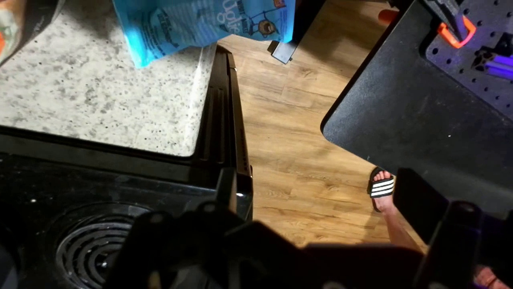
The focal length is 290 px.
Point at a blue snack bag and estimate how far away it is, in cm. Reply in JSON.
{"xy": [168, 25], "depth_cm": 28.6}
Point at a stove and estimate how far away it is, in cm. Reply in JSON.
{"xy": [81, 186], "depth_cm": 34.3}
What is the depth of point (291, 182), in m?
1.534
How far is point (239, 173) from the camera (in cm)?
40.4
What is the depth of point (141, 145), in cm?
37.5
